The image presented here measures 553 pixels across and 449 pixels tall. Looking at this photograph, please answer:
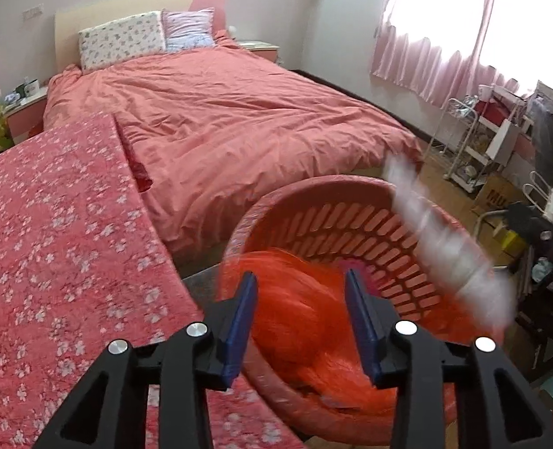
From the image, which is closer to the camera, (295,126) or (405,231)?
(405,231)

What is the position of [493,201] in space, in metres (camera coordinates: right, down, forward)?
(1.448, -0.135, 1.405)

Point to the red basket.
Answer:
[317, 196]

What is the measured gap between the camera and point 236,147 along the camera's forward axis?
2.531ft

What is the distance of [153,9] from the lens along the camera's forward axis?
152.3 centimetres

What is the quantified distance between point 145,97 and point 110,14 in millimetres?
1248

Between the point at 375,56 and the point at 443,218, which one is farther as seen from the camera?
the point at 375,56

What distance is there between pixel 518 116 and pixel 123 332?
207.1 cm

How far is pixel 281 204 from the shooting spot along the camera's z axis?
284mm

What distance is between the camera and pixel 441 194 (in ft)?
5.377

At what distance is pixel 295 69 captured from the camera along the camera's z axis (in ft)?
9.943

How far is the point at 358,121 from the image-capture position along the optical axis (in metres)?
1.050

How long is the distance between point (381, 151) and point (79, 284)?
1.025 metres

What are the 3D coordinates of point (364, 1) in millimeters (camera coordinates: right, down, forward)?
(832, -2259, 1965)

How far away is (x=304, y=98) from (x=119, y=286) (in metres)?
1.195

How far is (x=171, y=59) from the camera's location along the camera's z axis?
156.0 cm

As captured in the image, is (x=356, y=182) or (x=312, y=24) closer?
(x=356, y=182)

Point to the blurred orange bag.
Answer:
[304, 319]

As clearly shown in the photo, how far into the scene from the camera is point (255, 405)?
13.9cm
